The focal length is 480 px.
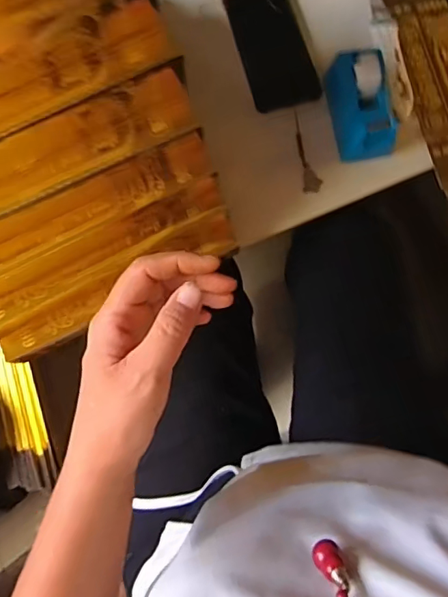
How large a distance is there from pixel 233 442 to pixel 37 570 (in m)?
0.272

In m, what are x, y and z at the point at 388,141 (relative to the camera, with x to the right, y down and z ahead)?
(0.166, -0.160, 0.466)

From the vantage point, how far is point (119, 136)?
0.323 meters

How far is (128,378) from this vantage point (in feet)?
0.916

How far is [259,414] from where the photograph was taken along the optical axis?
592mm

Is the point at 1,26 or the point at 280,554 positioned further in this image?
the point at 280,554

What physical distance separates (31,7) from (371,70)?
0.337 metres

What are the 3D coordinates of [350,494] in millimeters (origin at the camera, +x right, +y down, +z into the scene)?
(88, 133, 351)

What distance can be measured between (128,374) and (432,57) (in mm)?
504

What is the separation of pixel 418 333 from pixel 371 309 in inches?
2.61

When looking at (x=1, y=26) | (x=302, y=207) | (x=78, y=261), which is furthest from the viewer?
(x=302, y=207)

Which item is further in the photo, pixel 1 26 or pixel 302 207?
pixel 302 207

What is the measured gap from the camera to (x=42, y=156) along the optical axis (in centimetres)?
32.1

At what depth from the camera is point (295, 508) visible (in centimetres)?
34.3

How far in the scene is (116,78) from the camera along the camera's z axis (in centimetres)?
29.5

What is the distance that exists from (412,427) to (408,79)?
0.379 meters

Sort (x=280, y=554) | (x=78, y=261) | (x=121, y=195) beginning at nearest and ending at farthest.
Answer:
(x=280, y=554)
(x=121, y=195)
(x=78, y=261)

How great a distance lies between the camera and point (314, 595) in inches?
10.04

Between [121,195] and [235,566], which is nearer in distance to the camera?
[235,566]

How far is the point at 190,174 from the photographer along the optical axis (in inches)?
14.43

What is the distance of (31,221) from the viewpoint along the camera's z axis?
34.5cm

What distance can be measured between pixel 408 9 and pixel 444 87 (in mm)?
115

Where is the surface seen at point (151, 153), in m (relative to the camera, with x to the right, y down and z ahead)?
(-0.055, -0.112, 0.355)
